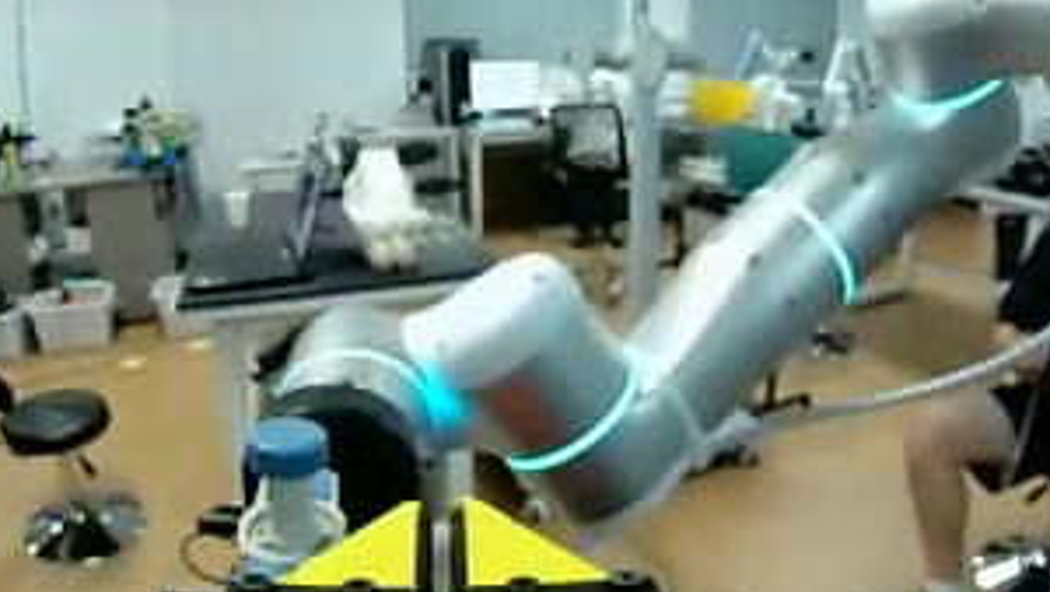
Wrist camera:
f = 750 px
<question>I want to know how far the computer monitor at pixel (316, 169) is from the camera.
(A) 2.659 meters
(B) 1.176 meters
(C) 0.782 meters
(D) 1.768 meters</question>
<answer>D</answer>
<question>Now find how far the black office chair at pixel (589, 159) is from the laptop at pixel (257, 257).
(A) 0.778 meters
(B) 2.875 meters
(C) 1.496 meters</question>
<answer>B</answer>
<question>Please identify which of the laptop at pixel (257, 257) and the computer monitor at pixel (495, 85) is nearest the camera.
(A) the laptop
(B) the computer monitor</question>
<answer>A</answer>
